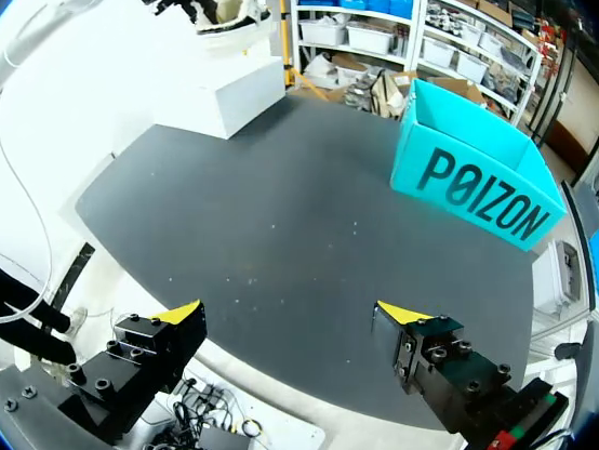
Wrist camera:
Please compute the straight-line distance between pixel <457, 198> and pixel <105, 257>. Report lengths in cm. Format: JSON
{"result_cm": 185.6}
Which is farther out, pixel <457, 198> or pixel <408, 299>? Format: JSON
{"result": "pixel <457, 198>"}
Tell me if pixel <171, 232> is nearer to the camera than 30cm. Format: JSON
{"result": false}
